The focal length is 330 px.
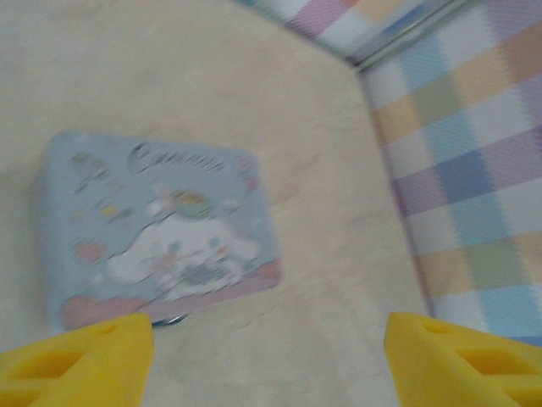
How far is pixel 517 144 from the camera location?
60.1 cm

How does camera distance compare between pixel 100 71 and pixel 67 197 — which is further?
pixel 100 71

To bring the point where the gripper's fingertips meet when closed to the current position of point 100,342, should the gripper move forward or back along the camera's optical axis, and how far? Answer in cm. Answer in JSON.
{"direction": "back", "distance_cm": 2.0}

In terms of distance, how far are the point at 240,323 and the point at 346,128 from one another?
1.452 ft

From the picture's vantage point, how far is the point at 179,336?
29.7 centimetres

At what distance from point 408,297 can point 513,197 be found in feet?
0.873

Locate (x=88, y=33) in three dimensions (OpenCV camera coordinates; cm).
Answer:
(-17.6, -17.0, 32.6)

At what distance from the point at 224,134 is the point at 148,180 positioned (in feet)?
0.625

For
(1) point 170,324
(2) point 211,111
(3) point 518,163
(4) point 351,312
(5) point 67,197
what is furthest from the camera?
(3) point 518,163

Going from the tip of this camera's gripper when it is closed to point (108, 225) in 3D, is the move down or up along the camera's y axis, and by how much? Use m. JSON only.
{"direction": "up", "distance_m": 0.022}

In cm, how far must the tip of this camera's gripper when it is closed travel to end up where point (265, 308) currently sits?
29.2

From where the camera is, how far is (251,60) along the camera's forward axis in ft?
1.631

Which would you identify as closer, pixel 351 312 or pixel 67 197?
pixel 67 197

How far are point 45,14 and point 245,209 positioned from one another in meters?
0.256

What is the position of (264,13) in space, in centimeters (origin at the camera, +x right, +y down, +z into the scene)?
(-0.3, -34.7, 60.2)

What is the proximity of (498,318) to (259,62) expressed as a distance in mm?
629

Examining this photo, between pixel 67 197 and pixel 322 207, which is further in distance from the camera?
pixel 322 207

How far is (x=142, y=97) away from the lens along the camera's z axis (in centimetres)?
34.7

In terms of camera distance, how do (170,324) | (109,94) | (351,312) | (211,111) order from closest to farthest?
(170,324) < (109,94) < (211,111) < (351,312)

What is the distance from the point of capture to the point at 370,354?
478mm

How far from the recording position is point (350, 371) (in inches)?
17.21

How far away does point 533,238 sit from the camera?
0.582 m

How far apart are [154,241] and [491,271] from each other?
2.131 ft

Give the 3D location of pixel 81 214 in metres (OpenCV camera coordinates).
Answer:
(-0.113, 0.006, 0.202)

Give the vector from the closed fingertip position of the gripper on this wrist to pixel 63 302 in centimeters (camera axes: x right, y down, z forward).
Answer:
(-11.3, 1.9, 9.0)

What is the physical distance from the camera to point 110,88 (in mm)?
325

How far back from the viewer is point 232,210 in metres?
0.284
